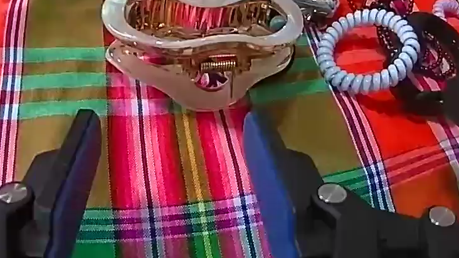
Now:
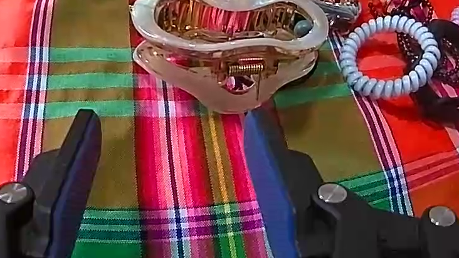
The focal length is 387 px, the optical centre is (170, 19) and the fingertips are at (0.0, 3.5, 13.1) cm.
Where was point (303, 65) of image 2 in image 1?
[277, 61]
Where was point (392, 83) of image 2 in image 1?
[371, 77]
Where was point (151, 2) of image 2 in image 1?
[121, 0]
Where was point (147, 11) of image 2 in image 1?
[116, 9]
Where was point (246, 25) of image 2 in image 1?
[219, 22]
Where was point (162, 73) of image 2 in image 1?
[134, 72]
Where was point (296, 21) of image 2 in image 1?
[272, 16]
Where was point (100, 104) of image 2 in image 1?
[74, 104]
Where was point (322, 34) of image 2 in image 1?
[296, 29]
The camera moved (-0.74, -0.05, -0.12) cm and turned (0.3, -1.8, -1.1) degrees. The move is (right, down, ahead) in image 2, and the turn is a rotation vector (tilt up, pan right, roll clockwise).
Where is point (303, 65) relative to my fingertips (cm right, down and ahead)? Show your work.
Same point in image 1: (277, 61)
Lens distortion: too large to triangulate
Depth by eye ≈ 17.6 cm
Right of the camera ≈ 6.3 cm
Down from the camera ≈ 2.2 cm
From the fingertips = (right, down, depth) - fingertips = (6.3, 2.2, 17.6) - (0.0, 3.5, 13.1) = (6.3, -1.3, 4.5) cm
Between the fingers? no
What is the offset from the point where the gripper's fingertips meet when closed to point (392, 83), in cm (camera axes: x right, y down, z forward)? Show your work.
Same point in image 1: (371, 77)
Lens distortion: too large to triangulate
Depth by eye ≈ 16.4 cm
Right of the camera ≈ 10.8 cm
Down from the camera ≈ 3.1 cm
From the fingertips = (right, down, depth) - fingertips = (10.8, 3.1, 16.4) - (0.0, 3.5, 13.1) = (10.8, -0.4, 3.3) cm
Between the fingers? no
